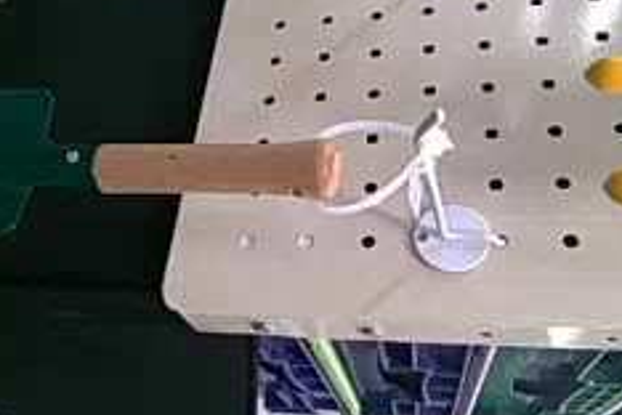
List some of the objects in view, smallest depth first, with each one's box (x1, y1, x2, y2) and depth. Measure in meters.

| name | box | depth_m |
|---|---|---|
| white pegboard hook | [316, 109, 508, 271] | 0.254 |
| blue storage bin | [258, 338, 343, 415] | 0.440 |

